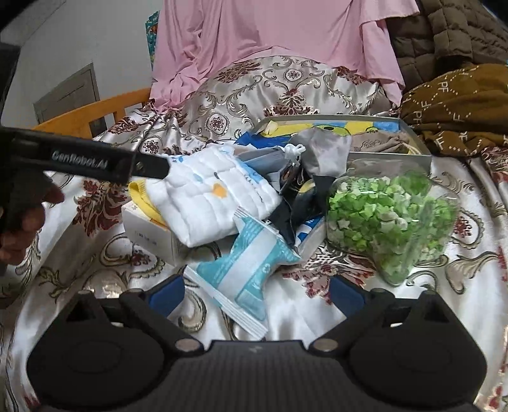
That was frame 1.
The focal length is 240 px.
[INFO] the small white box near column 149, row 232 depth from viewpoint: 0.20 m
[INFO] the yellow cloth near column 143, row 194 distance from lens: 0.22 m
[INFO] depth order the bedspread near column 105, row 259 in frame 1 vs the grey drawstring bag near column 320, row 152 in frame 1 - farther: the grey drawstring bag
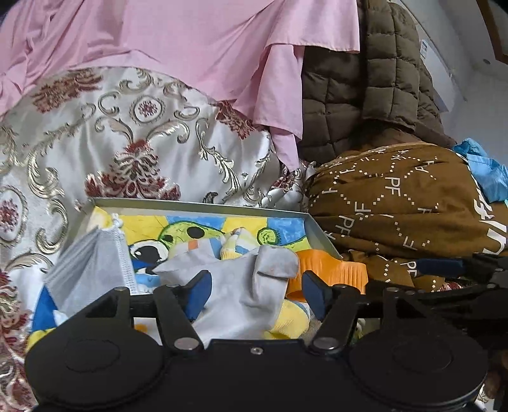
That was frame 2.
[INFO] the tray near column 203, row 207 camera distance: 0.33 m
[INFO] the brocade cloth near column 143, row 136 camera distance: 0.32 m
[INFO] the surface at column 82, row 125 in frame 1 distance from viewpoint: 0.47 m
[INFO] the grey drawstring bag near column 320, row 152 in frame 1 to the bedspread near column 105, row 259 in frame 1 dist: 0.25 m
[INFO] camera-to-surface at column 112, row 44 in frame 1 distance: 0.90 m
